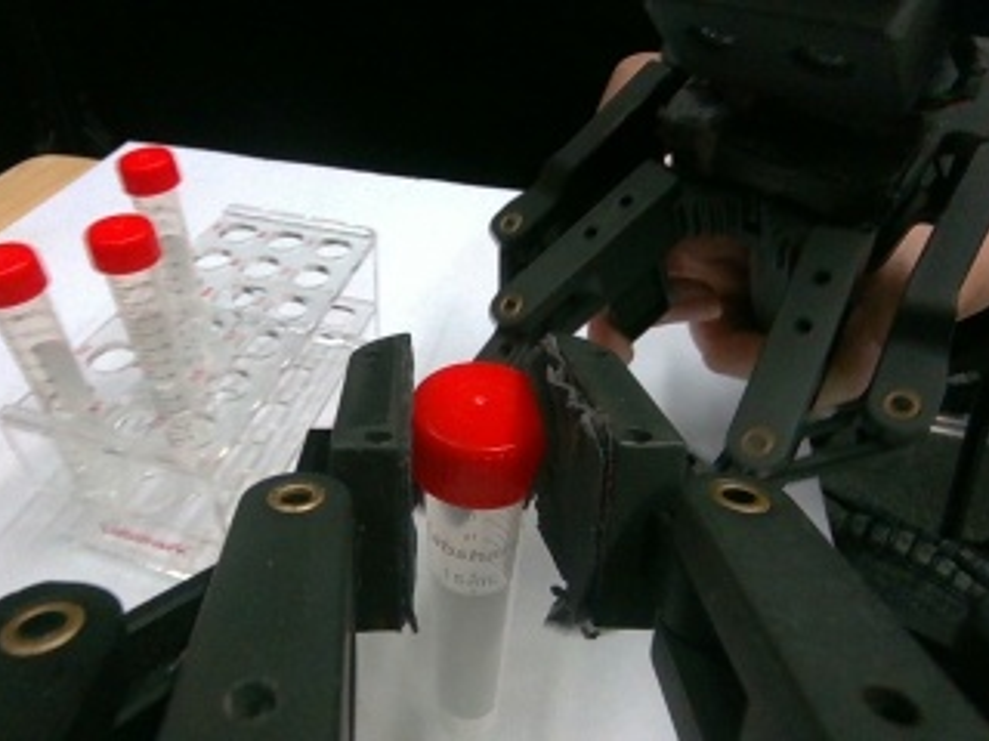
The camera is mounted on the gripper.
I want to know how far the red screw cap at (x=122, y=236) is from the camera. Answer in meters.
approx. 0.200m

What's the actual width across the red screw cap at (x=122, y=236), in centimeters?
approx. 1.9cm

